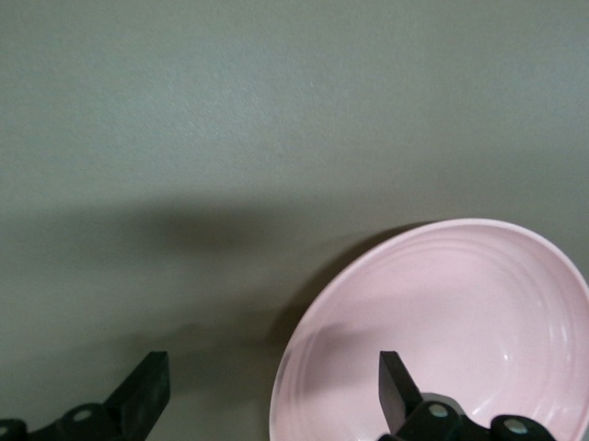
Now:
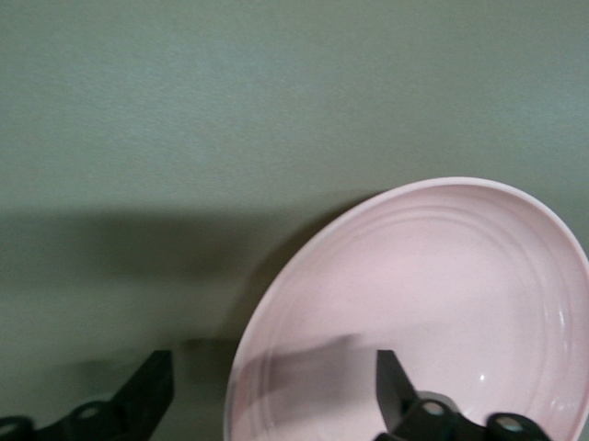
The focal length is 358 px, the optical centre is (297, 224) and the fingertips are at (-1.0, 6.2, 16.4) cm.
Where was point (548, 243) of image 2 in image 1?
[553, 273]
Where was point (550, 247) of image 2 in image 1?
[555, 275]
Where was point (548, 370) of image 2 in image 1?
[552, 378]
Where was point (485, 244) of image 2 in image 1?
[496, 271]
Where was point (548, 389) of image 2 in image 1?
[553, 394]
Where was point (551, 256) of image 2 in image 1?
[555, 283]
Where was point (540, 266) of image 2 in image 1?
[545, 291]
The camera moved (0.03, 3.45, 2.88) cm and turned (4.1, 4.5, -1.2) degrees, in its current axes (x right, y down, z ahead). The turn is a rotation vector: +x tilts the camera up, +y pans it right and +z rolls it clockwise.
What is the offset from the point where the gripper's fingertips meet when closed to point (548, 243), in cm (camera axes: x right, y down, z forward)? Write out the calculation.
Match in image 1: (553, 273)
Lens distortion: small
Without the rotation = (553, 273) rotated by (-4.1, -4.5, 1.2) degrees = (514, 301)
Disparity in y = 301 - 243 = 58 px
Pixels from centre = 301 - 224 = 77 px
Depth = (focal length × move down - pixels from centre × move ahead) / disparity = (358 × 3.45 - 77 × 2.88) / 58 = (1235.1 - 221.76) / 58 = 1013.34 / 58 = 17.5 cm
Right of the camera ≈ 12.4 cm
Down from the camera ≈ 1.0 cm
From the fingertips = (right, down, depth) - fingertips = (12.4, 1.0, 17.5) - (-1.0, 6.2, 16.4) = (13.4, -5.2, 1.1) cm
Between the fingers? no
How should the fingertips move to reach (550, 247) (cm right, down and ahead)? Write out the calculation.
Match in image 1: (555, 275)
Lens distortion: small
Without the rotation = (555, 275) rotated by (-4.1, -4.5, 1.2) degrees = (516, 303)
Disparity in y = 303 - 247 = 56 px
Pixels from centre = 303 - 224 = 79 px
Depth = (focal length × move down - pixels from centre × move ahead) / disparity = (358 × 3.45 - 79 × 2.88) / 56 = (1235.1 - 227.52) / 56 = 1007.58 / 56 = 18.0 cm
Right of the camera ≈ 12.9 cm
Down from the camera ≈ 1.2 cm
From the fingertips = (right, down, depth) - fingertips = (12.9, 1.2, 18.0) - (-1.0, 6.2, 16.4) = (13.9, -5.0, 1.6) cm
Between the fingers? no
